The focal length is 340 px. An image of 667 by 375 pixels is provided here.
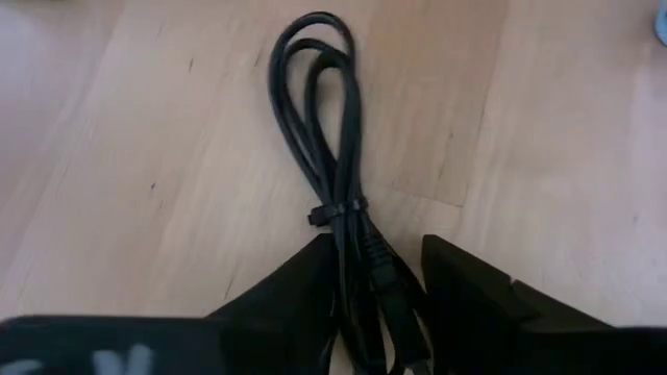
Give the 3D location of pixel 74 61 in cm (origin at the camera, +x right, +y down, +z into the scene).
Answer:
(-8.8, -4.3, 11.2)

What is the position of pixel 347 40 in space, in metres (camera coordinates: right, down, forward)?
(0.003, -0.046, 0.103)

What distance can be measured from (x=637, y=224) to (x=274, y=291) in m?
0.102

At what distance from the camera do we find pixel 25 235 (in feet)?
0.336

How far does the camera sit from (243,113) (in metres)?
0.106

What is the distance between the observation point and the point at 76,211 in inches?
4.06

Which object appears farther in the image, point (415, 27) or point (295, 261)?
point (415, 27)

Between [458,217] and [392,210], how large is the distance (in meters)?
0.019

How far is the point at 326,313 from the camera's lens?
0.291 feet

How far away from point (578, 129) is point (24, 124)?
0.175 metres

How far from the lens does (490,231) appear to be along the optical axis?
3.78 inches

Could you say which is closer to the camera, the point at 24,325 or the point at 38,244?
the point at 24,325

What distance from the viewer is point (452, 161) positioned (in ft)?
0.328

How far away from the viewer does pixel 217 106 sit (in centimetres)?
10.7

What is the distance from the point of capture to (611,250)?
9.4 cm

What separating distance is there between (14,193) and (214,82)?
0.235 ft

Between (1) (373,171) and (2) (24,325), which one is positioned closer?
(2) (24,325)
